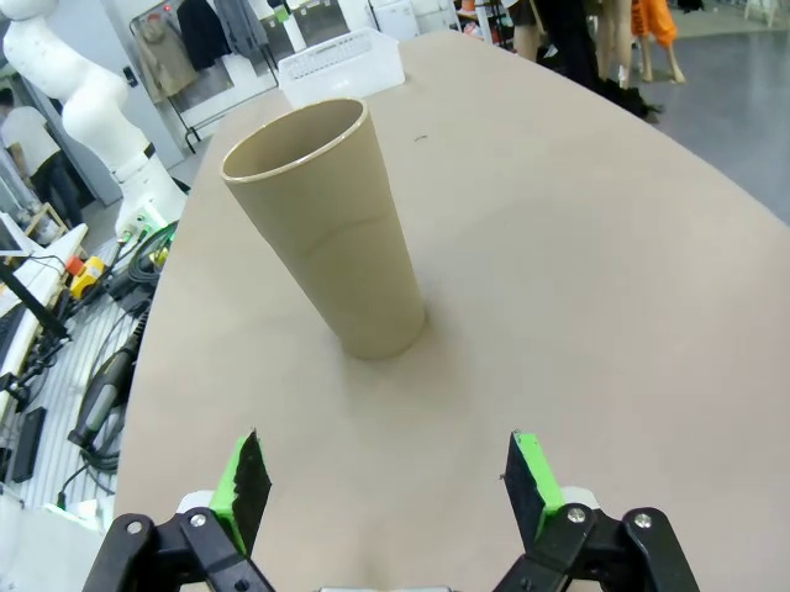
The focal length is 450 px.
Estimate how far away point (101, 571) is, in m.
0.072
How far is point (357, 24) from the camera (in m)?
3.326
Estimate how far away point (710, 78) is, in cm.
212.6
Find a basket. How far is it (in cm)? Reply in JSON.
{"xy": [354, 64], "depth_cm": 64.0}
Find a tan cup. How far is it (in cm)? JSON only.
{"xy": [309, 179], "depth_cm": 19.7}
